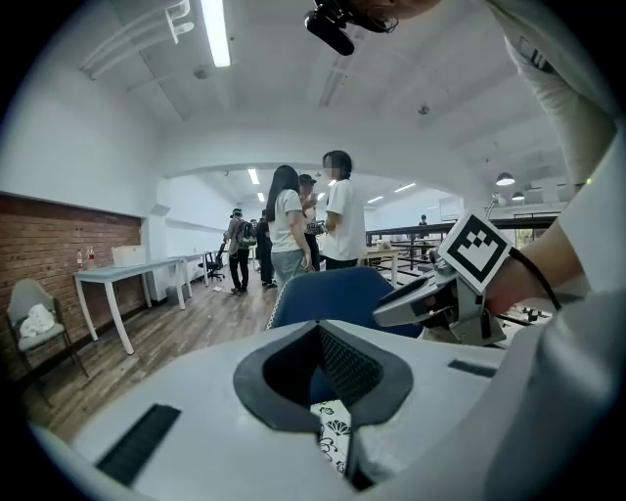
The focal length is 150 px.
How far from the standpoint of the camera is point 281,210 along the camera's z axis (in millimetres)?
1035

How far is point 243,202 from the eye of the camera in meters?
5.37

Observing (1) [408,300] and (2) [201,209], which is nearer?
(1) [408,300]

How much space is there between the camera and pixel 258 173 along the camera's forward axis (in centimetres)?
418.9

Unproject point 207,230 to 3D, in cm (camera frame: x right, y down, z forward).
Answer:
(-330.1, -55.4, 405.0)

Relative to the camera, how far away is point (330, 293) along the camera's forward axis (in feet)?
1.20

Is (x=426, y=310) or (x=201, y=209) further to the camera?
(x=201, y=209)

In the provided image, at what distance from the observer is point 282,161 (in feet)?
7.09

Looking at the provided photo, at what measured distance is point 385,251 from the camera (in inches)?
62.92

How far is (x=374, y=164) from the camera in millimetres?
2533

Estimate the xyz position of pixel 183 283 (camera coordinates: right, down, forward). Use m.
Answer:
(-2.684, 0.733, 2.434)

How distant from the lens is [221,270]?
14.369ft

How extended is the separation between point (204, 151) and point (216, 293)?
2.58 meters

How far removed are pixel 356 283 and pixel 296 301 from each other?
6.76 inches

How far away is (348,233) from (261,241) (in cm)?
231.5

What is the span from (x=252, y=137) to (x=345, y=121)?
69.58 inches

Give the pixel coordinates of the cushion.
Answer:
(335, 431)
